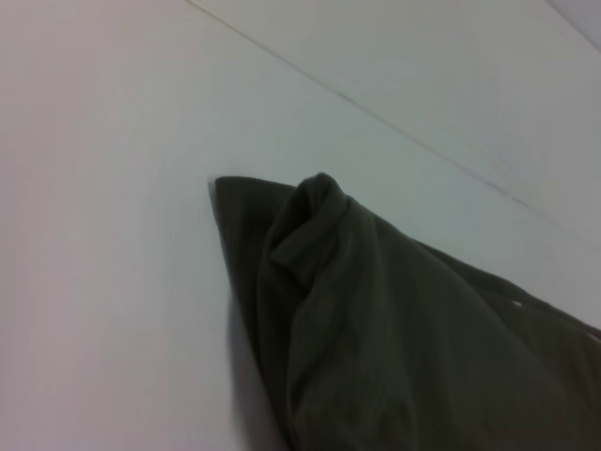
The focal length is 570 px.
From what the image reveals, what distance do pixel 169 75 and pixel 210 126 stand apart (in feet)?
0.095

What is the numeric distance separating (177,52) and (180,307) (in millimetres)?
131

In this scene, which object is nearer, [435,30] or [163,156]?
[163,156]

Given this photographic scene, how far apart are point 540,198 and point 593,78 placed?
1.599ft

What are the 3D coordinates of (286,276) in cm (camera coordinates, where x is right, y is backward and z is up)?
(-0.3, -22.8, -1.9)

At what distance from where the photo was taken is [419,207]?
33.3 centimetres

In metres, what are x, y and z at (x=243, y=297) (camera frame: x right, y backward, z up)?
(-0.019, -0.215, -0.026)

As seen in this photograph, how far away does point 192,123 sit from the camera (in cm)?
24.8

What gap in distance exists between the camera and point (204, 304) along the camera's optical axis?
7.98 inches

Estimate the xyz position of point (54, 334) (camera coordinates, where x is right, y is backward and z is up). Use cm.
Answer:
(-6.8, -16.5, -3.0)

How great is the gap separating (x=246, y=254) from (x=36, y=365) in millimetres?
89

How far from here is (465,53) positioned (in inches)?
21.03

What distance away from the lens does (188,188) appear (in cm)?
22.7

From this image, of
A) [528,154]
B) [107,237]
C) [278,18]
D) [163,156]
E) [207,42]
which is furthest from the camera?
[528,154]

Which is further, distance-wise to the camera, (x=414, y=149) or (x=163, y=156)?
(x=414, y=149)

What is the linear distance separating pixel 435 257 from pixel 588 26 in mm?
857

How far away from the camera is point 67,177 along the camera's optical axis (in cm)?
19.5

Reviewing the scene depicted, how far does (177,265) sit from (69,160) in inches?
2.04

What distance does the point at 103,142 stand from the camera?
0.697 ft

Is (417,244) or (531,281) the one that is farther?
(531,281)

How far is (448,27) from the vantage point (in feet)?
1.781

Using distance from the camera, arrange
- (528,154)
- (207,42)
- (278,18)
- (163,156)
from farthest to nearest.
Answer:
(528,154)
(278,18)
(207,42)
(163,156)

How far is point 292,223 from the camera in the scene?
0.240 meters
